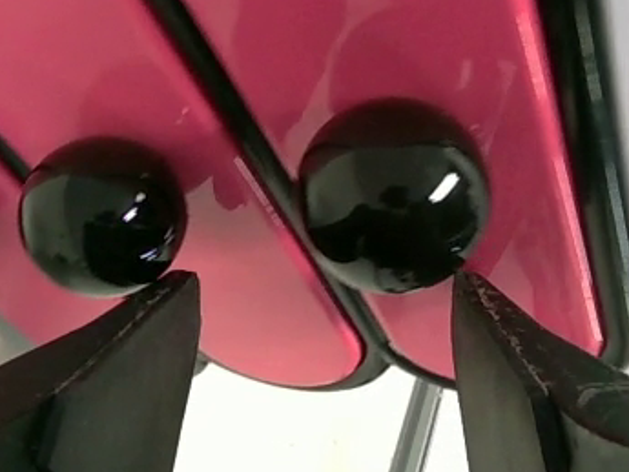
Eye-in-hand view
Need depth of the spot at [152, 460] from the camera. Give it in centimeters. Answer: It's about 12.0 cm away.
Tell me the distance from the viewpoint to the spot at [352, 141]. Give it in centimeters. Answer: Depth: 11.0 cm.
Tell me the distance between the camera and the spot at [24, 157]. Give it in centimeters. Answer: Close to 15.1 cm.
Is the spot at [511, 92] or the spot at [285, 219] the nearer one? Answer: The spot at [511, 92] is closest.
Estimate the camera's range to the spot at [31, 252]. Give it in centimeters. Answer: 13.7 cm.
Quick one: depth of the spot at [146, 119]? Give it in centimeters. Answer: Roughly 13.3 cm from the viewpoint.
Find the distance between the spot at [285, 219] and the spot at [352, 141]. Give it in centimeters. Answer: approx 4.2 cm
